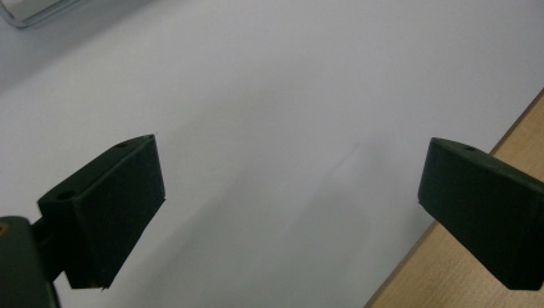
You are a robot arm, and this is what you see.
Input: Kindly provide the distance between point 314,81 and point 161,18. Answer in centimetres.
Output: 11.0 cm
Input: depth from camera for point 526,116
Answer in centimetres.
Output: 14.0 cm
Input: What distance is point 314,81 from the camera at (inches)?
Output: 6.0 in
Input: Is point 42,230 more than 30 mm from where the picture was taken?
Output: Yes
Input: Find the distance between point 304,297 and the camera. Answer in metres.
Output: 0.108 m
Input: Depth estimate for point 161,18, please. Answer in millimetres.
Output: 180 mm
